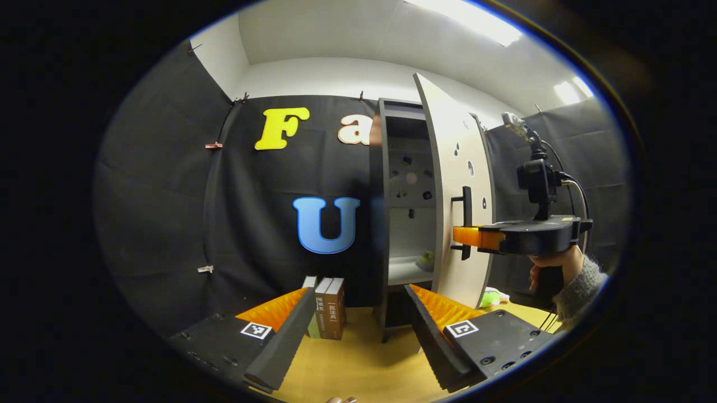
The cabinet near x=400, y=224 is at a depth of 77.9 centimetres.
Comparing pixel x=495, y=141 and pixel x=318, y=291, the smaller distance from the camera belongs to pixel x=318, y=291.
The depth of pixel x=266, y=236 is 79.5 centimetres.
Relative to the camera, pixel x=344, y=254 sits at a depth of 88.8 centimetres.
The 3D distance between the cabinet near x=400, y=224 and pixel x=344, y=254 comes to 34.3 centimetres.
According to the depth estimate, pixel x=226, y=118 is 78.8 centimetres from the camera.
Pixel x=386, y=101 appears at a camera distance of 53.1 centimetres.
